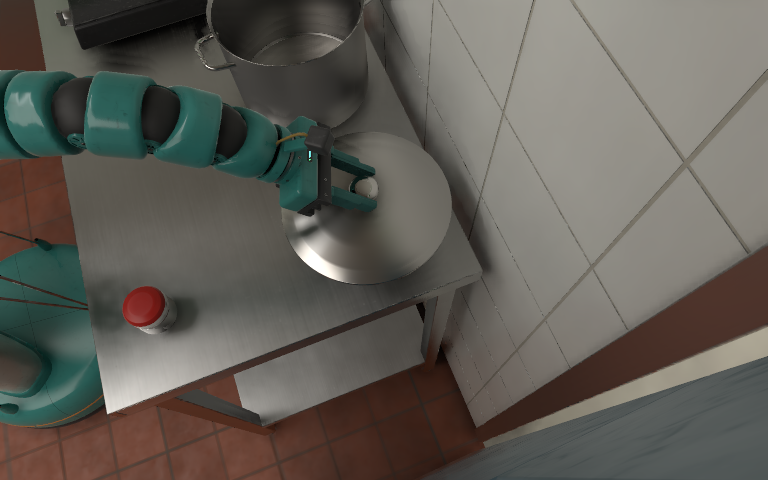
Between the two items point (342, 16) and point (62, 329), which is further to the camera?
point (62, 329)

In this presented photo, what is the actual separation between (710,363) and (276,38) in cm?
154.9

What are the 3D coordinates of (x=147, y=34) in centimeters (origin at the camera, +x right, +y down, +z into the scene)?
(-46.4, -40.3, 108.3)

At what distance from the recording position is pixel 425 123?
0.967 metres

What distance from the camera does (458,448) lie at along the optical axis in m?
1.608

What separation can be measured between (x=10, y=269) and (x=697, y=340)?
6.045ft

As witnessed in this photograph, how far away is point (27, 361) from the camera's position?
1450mm

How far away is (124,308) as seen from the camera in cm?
80.3

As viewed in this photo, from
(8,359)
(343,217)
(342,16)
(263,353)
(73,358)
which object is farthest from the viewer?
(73,358)

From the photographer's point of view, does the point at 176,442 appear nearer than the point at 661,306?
No

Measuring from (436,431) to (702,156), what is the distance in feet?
4.659

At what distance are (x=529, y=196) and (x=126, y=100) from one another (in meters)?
0.441

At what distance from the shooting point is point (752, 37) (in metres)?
0.286

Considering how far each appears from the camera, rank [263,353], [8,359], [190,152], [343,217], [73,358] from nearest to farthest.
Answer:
[190,152] < [343,217] < [263,353] < [8,359] < [73,358]

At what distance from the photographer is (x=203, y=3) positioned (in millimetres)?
1065

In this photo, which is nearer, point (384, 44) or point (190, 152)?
point (190, 152)

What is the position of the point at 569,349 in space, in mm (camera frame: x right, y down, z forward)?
(231, 136, 688)

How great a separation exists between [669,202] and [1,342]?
1.562m

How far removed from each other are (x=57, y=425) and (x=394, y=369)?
101.1 centimetres

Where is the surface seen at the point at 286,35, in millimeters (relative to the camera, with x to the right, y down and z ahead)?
(-187, -392, 1058)

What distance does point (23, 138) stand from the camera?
0.554 meters

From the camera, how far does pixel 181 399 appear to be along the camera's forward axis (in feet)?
3.050

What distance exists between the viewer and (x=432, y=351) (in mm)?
1406
